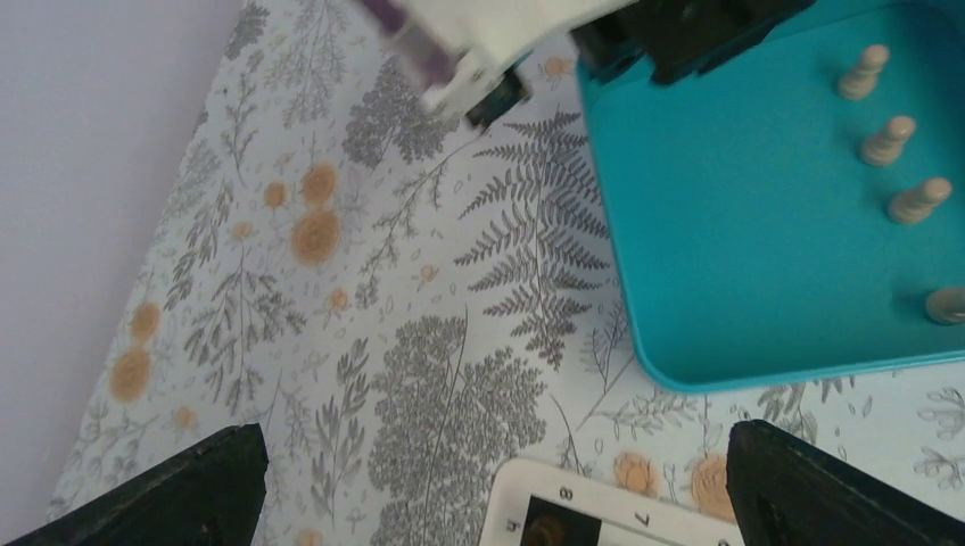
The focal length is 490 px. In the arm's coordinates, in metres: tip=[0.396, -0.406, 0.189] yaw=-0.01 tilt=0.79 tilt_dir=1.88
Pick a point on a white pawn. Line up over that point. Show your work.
White pawn: pixel (882, 147)
Going straight down, the gripper lands at: (599, 434)
Offset right in the picture ≈ 0.147 m
Offset up in the picture ≈ 0.131 m
Picture right, in the arm's axes = (cos(yaw), sin(yaw)) = (cos(-0.01), sin(-0.01)) = (1.000, -0.010)
Picture up, in the arm's axes = (-sin(yaw), cos(yaw)) = (0.010, 1.000)
Move = offset right * picture right + offset up * picture up = 0.147 * (1.000, -0.010) + 0.131 * (0.010, 1.000) = (0.148, 0.130) m
Goal = tip + move = (0.396, -0.406) + (0.148, 0.130) = (0.544, -0.276) m
Distance to move = sqrt(0.148^2 + 0.130^2) = 0.197 m
Already lined up (within 0.02 m)? 0.197 >= 0.02, so no
